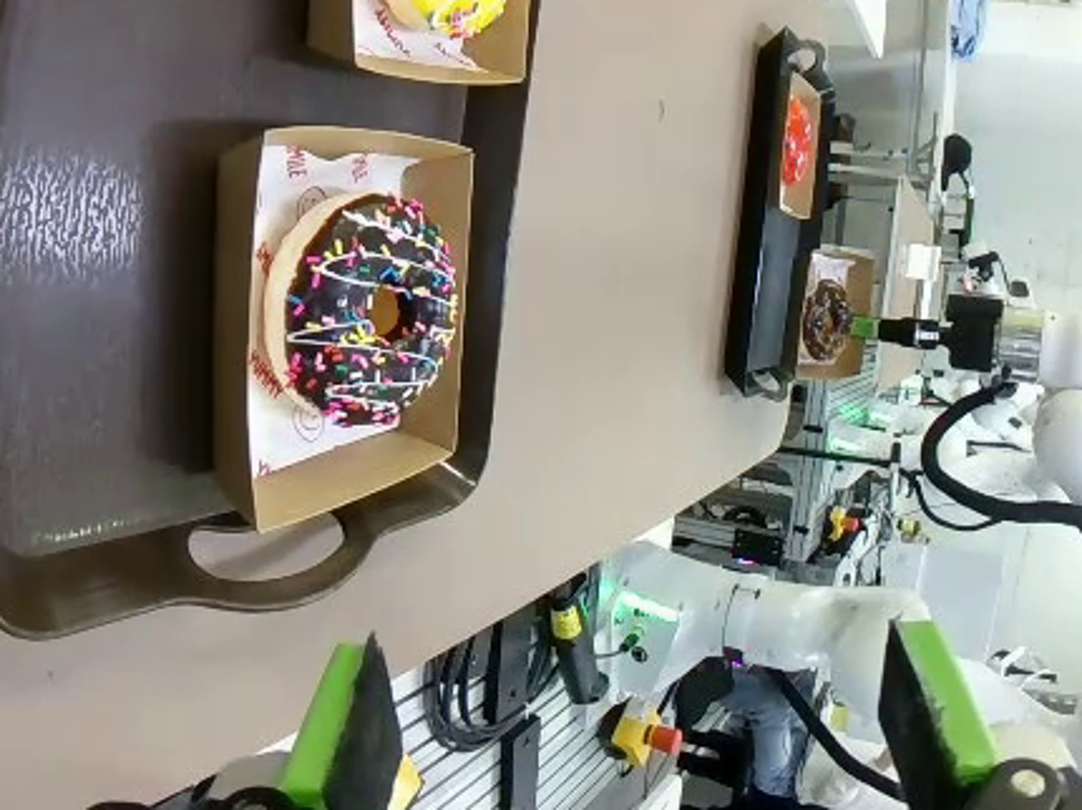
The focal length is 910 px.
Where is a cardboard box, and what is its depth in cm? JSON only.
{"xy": [328, 481], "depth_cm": 35.4}
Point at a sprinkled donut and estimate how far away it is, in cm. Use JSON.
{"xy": [363, 245], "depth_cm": 33.4}
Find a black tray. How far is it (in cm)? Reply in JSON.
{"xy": [149, 41], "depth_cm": 26.8}
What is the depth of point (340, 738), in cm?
10.2
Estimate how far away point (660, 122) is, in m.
0.686
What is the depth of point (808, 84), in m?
0.966
